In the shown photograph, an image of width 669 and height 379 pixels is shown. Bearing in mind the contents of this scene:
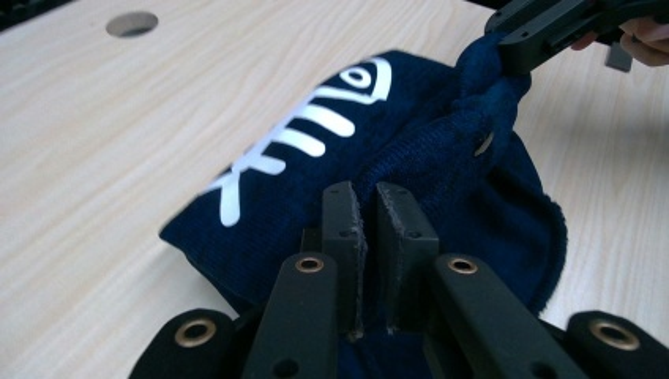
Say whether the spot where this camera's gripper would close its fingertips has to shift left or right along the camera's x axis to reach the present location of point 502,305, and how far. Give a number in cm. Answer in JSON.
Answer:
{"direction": "right", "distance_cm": 1.9}

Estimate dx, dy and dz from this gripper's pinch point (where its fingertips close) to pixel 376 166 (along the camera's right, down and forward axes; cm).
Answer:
(0.5, -1.6, 0.6)

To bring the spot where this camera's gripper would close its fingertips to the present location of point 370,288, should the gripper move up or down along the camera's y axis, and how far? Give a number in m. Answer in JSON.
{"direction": "down", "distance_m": 0.020}

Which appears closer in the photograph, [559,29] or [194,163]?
[559,29]

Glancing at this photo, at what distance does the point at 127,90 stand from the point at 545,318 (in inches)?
13.55

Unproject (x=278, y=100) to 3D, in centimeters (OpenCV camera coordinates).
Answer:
(-4.7, -7.4, 28.4)

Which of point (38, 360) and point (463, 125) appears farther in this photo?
point (38, 360)

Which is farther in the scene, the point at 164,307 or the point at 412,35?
the point at 412,35

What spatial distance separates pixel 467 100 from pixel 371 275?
0.282 ft

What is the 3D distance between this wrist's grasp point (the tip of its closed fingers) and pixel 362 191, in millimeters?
7

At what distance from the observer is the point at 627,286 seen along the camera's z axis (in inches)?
8.02

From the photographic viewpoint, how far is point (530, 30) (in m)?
0.161

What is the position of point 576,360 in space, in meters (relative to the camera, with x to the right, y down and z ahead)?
(0.038, 0.027, 0.054)

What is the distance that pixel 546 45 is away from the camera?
0.162 metres

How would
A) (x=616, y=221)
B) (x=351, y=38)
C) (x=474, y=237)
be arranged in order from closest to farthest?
(x=474, y=237) → (x=616, y=221) → (x=351, y=38)

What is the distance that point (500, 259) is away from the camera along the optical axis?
0.201 meters

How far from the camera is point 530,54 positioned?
165mm

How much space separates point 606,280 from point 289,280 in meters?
0.225

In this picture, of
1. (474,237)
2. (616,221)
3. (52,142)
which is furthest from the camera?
(52,142)

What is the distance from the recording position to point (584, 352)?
2.08 inches

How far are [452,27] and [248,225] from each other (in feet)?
1.071

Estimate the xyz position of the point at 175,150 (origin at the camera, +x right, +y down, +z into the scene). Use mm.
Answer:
(-116, -28, 249)

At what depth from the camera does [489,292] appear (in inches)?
2.43

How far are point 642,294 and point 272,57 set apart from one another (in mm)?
324

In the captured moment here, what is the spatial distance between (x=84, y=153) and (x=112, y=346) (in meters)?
0.144

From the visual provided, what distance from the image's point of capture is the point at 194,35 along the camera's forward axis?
0.334 metres

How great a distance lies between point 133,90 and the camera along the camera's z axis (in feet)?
0.936
